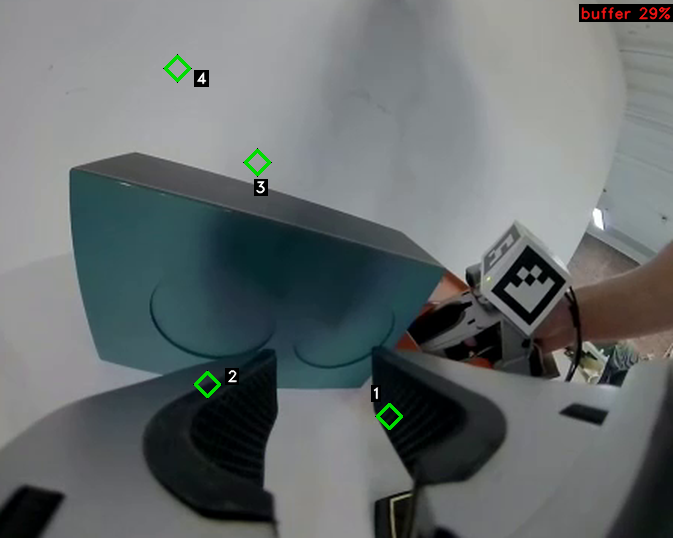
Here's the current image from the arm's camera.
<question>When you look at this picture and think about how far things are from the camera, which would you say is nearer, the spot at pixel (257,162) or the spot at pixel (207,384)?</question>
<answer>spot at pixel (207,384)</answer>
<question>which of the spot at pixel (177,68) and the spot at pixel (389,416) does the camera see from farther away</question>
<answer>spot at pixel (177,68)</answer>
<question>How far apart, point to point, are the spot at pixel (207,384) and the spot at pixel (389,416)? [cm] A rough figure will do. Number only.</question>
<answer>7</answer>
